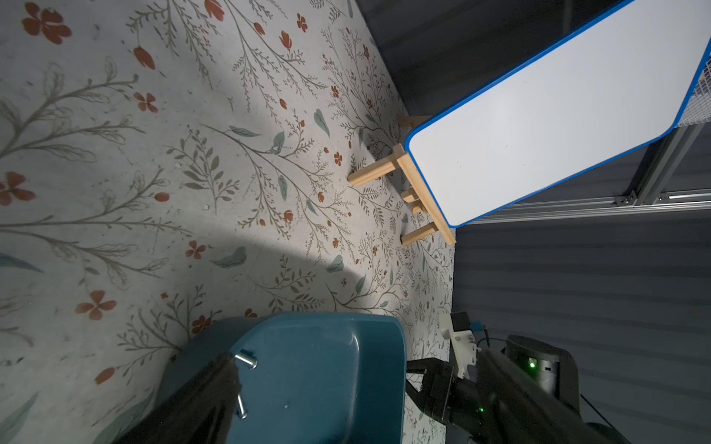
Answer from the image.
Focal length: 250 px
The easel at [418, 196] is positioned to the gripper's right.
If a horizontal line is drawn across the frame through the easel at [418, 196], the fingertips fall below it.
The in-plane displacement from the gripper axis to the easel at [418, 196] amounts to 8.4 cm to the right and 3.1 cm down.
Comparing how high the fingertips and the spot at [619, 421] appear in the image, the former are higher.
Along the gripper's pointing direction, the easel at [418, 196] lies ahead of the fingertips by 24.2 cm.
